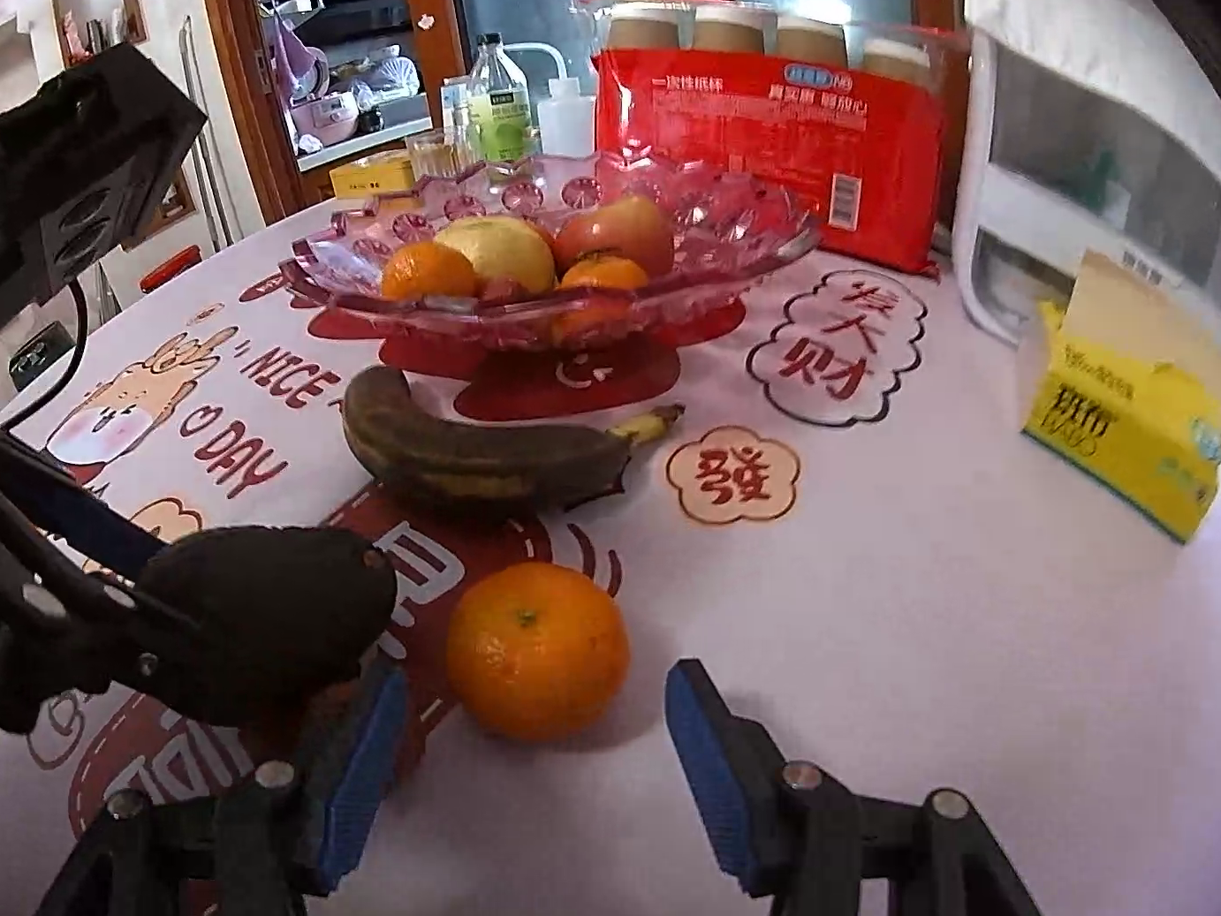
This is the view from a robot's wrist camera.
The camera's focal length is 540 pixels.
Would the red package sit on the left once the photo is rotated through 180 degrees?

yes

Assuming x increases rightward, does the red package have a larger x-coordinate than the image's centre pixel?

yes

In a depth visualization where nearer surfaces are drawn brighter, which would appear brighter, the tangerine near <536, 643> or the overripe banana?

the tangerine

If the red package and the tangerine near <536, 643> swapped places, would the red package end up closer to the camera than it is now?

yes

Discarding the one that sits lower in the picture, which of the overripe banana or the red package is kept?

the red package

